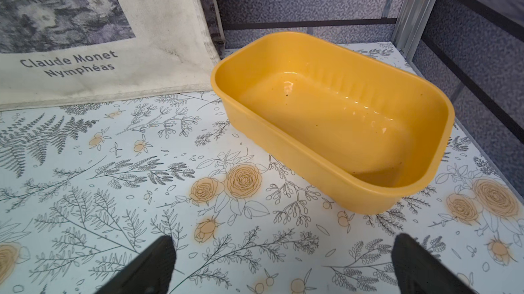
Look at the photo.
How far is the tub at <303, 170> in front of your fingers, counting only the direction they point? Answer in inches. 4.5 inches
Relative to my gripper, is the tub at <303, 170> on the left or the right? right
